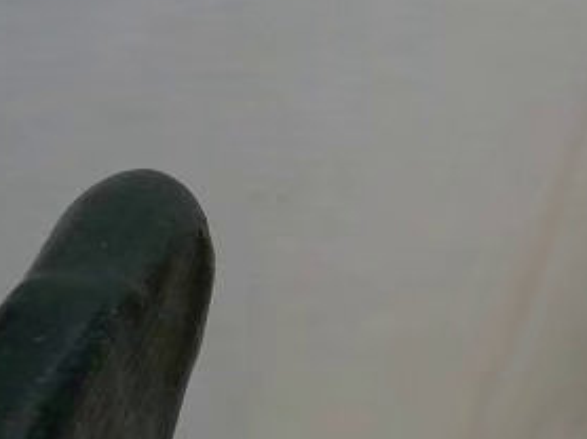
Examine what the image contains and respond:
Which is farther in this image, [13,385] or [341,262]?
[341,262]

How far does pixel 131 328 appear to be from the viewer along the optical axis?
0.08m

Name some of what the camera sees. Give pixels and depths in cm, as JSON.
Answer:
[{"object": "wall", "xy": [412, 11], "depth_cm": 37.7}]

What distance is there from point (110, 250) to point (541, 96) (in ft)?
1.37

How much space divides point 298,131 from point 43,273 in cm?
31.0

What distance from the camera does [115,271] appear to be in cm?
8.1

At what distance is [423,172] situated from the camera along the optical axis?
45.1 cm

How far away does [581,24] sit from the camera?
1.462ft

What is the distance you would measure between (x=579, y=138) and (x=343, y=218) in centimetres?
17.5

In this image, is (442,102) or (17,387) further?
(442,102)

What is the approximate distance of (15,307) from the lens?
2.96 inches

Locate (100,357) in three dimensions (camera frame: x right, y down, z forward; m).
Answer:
(-0.015, 0.011, 0.071)

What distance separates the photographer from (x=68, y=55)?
0.31m

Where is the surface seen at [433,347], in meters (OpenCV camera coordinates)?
(0.096, 0.086, 0.579)

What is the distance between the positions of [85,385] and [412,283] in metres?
0.46

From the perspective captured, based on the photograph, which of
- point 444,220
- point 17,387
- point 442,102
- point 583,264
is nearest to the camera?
point 17,387

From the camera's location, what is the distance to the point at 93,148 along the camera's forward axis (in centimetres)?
33.9

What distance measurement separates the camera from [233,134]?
36.9cm
